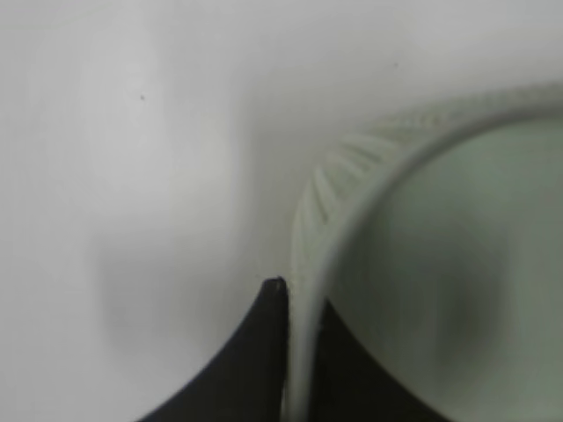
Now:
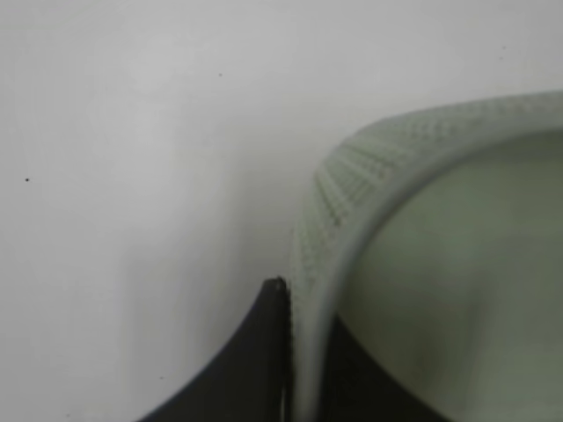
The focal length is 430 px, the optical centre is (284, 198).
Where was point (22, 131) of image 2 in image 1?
out of view
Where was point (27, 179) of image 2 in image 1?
out of view
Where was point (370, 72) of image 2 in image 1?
out of view
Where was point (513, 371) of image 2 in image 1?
out of view
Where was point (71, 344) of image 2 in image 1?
out of view
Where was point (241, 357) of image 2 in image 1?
on the gripper
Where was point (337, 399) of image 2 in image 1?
on the gripper
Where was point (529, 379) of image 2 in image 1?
out of view
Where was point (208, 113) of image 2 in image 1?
out of view
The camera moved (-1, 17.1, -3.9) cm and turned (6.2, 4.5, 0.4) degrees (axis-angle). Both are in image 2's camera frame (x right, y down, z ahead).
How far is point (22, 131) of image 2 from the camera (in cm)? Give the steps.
Match in image 1: out of view, so can't triangulate
Estimated depth ≈ 19.4 cm
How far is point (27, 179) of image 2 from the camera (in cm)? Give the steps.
Match in image 1: out of view, so can't triangulate
Estimated depth ≈ 19.7 cm
